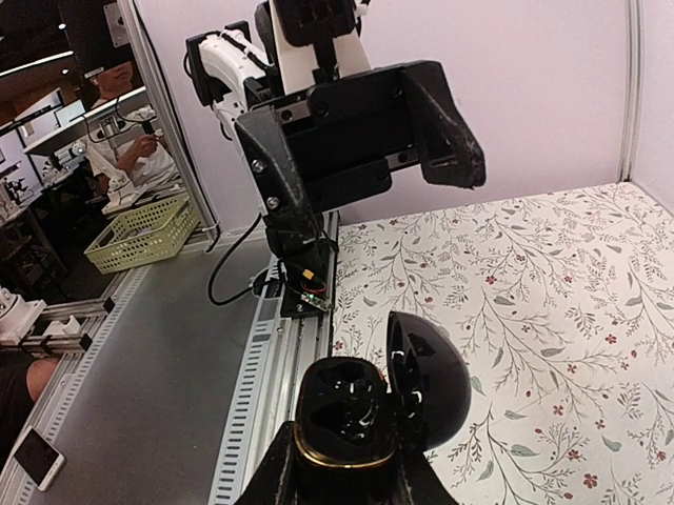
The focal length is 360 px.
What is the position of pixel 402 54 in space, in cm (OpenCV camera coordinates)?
(12.1, -36.8, 59.9)

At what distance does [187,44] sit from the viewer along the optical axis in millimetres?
400

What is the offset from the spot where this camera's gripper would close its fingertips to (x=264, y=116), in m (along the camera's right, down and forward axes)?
(-0.035, -0.113, 0.060)

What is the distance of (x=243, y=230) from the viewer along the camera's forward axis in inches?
32.08

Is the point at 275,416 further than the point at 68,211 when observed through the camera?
No

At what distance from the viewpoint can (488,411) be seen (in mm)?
350

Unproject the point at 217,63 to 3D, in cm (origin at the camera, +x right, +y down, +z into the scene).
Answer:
(-15.3, -23.6, 39.4)

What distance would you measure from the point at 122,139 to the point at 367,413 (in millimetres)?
931

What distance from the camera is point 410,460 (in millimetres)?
69

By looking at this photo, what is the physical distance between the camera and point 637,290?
41.0cm

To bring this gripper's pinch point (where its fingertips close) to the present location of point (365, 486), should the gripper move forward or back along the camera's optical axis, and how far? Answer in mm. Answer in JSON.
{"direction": "back", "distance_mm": 28}

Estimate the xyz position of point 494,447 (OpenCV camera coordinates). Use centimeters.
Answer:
(16.4, 20.7, 31.4)

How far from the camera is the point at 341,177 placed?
0.631 ft

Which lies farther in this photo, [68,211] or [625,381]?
[68,211]

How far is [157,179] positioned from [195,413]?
3.546 feet

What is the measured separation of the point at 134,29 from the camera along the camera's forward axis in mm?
541

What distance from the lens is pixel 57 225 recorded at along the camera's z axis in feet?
9.606

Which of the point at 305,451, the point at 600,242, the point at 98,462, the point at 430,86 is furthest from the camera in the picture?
the point at 600,242

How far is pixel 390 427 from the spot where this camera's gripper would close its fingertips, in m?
0.023

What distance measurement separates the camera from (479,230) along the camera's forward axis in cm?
62.5

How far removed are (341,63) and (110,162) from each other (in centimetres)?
118.5

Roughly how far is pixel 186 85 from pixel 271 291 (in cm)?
45.0

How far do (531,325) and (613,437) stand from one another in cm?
19.0

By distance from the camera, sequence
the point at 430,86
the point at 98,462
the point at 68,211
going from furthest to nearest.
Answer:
the point at 68,211, the point at 98,462, the point at 430,86

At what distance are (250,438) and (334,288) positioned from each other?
0.279 meters

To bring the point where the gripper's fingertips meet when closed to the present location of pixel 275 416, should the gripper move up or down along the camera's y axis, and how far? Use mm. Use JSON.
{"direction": "down", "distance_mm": 153}

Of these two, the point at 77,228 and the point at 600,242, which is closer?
the point at 600,242
